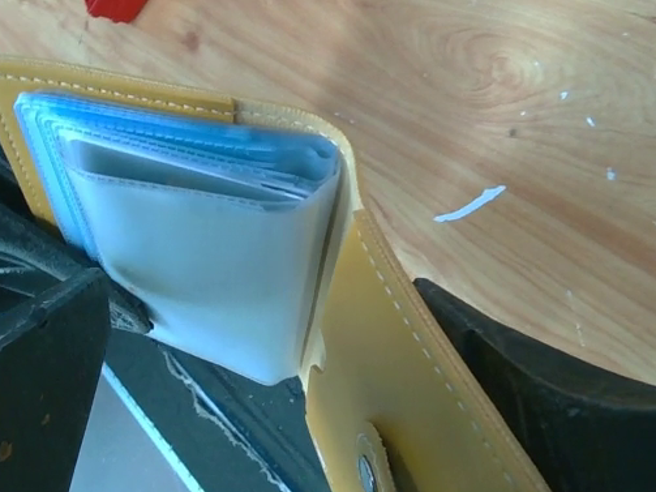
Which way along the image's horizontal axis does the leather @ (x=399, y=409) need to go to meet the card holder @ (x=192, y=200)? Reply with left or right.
left
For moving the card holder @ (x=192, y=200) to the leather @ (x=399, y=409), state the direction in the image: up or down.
down
